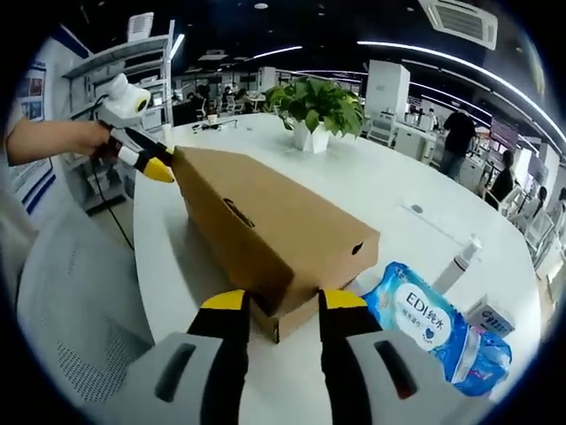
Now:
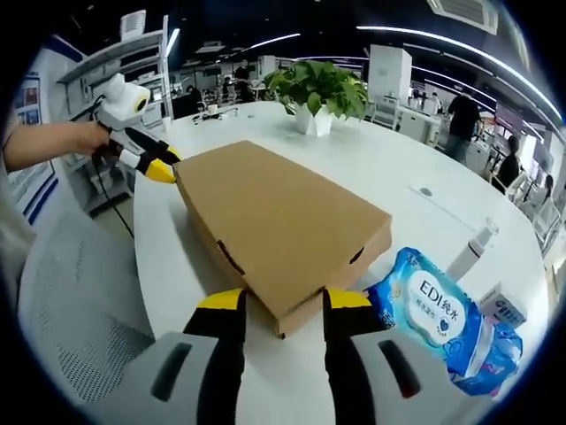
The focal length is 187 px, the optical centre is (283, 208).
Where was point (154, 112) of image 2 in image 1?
[154, 117]
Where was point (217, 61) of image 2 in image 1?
[218, 70]
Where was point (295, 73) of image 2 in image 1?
[295, 90]
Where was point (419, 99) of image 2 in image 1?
[416, 115]
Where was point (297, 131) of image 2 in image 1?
[294, 147]
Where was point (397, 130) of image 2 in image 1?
[392, 146]
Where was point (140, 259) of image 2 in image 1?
[139, 264]
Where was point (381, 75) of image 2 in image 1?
[379, 91]
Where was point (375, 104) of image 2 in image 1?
[372, 120]
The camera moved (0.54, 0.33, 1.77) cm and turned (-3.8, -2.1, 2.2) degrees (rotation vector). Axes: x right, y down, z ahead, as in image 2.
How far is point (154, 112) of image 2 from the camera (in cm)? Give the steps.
Same point in image 1: (154, 117)
Lens distortion: too large to triangulate
Depth ≈ 151.4 cm
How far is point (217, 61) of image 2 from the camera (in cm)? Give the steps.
Same point in image 1: (218, 70)
Lens distortion: too large to triangulate
Depth ≈ 472.3 cm
